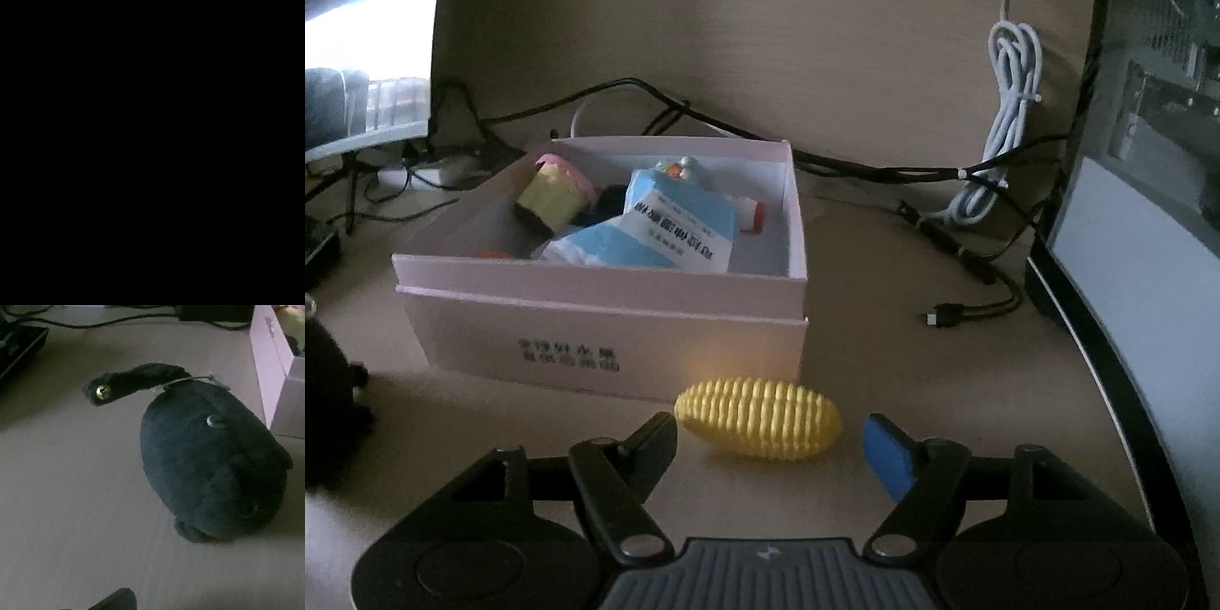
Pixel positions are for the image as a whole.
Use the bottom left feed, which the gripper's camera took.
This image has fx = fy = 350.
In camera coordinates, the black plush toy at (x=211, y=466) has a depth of 16 centimeters.
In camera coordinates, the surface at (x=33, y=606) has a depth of 17 centimeters.
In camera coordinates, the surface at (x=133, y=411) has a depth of 28 centimeters.
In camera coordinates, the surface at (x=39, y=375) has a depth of 33 centimeters.
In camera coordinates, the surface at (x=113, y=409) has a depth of 28 centimeters.
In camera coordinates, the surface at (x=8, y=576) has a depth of 18 centimeters.
